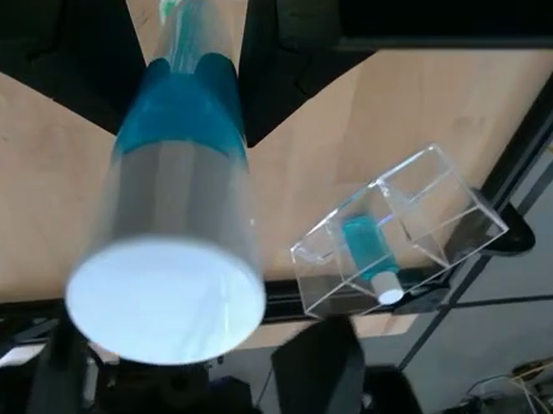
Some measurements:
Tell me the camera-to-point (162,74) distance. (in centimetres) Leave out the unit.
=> 7.8
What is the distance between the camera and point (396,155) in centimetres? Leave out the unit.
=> 36.5
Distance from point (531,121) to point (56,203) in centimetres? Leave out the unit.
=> 41.1
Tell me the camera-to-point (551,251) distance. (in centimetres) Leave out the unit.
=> 220.0
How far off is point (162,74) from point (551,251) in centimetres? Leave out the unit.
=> 256.9
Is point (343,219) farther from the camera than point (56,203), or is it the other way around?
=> point (343,219)
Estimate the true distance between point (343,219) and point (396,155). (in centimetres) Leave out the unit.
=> 7.8
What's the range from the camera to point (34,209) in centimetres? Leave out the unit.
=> 33.4
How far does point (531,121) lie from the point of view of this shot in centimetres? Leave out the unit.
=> 35.5
